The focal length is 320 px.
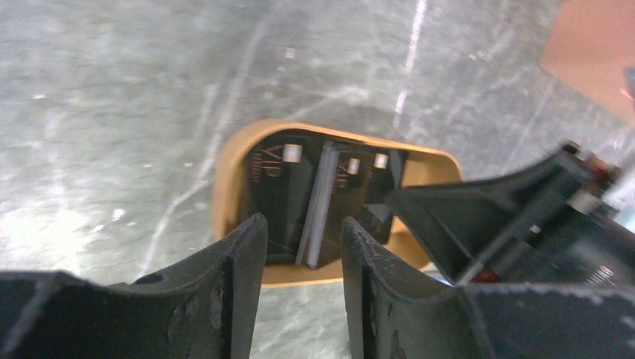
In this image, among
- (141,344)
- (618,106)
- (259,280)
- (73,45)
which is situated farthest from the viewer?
(618,106)

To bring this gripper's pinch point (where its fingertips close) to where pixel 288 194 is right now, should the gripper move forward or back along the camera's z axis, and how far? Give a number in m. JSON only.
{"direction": "forward", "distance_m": 0.056}

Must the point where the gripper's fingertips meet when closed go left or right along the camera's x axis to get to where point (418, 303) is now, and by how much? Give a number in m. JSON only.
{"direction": "right", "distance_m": 0.020}

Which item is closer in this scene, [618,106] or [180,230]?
[180,230]

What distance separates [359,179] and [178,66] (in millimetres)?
134

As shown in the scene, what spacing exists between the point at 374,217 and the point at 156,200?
156 millimetres

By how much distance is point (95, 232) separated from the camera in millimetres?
188

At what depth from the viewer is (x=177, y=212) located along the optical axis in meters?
0.206

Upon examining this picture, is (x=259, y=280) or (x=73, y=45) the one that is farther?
(x=73, y=45)

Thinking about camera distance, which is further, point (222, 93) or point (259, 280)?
point (222, 93)

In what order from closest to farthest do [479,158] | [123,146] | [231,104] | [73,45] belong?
[73,45] < [123,146] < [231,104] < [479,158]

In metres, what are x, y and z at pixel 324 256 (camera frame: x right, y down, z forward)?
(0.006, 0.052, 0.227)

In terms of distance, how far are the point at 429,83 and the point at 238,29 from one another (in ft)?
0.529

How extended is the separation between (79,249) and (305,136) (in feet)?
0.485

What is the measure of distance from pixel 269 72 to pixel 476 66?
0.643 ft

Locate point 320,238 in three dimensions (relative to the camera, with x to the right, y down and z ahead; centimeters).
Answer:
(0.3, 3.9, 22.1)

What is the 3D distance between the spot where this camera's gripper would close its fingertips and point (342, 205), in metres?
0.080

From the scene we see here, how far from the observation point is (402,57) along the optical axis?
0.823 feet

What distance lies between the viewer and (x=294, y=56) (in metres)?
0.212

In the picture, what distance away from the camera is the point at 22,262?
0.575ft

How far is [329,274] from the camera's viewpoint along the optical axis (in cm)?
22.6

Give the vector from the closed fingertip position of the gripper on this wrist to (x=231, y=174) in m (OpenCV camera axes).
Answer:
(-0.038, -0.021, 0.020)

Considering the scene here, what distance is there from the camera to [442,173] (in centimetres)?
26.7

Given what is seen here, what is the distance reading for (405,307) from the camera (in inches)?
1.69

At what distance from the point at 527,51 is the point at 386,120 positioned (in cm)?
17.9

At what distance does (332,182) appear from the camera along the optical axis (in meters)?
0.214

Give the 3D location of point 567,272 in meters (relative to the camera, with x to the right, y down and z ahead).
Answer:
(0.133, 0.048, 0.169)
